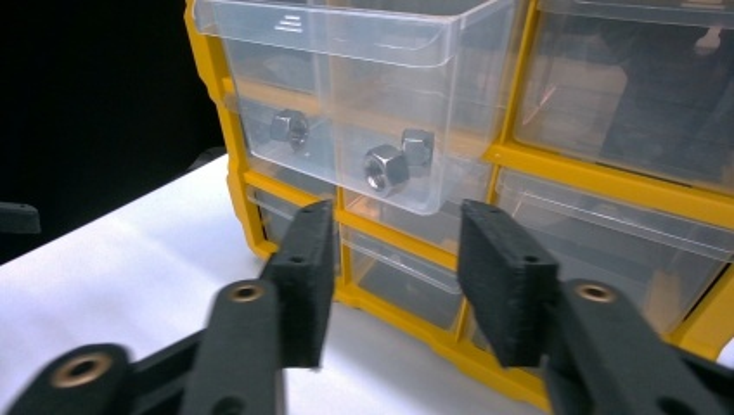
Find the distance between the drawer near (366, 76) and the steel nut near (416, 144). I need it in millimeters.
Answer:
Approximately 32 mm.
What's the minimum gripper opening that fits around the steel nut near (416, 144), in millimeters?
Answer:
I'd estimate 12 mm.
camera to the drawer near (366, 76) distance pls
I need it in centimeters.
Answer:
Roughly 14.2 cm from the viewpoint.
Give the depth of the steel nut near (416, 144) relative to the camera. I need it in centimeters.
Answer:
About 14.9 cm.
